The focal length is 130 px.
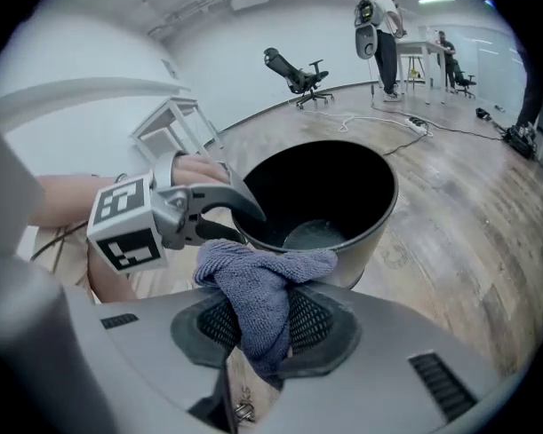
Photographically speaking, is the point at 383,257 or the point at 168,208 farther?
the point at 383,257

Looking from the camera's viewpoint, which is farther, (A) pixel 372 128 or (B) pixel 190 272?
(A) pixel 372 128

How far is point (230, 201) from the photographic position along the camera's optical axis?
14.8 cm

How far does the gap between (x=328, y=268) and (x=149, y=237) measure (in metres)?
0.159

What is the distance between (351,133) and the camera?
0.701m

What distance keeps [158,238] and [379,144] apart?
0.895 meters

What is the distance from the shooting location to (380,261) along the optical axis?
0.265 metres

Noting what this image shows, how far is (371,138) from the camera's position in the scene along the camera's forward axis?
0.597 meters

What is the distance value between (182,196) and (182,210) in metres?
0.015

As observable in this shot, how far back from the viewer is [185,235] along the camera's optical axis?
157 millimetres

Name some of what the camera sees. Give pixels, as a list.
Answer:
- bunched blue-grey terry cloth (252, 279)

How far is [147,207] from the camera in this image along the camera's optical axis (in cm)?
9.0

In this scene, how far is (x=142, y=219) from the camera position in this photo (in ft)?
0.295

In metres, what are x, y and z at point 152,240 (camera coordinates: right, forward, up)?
(-0.116, 0.105, -0.025)

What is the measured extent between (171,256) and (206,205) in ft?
2.136

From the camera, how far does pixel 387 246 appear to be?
0.276 metres

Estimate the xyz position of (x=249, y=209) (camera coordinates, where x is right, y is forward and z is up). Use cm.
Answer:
(-2.8, 16.7, 1.0)
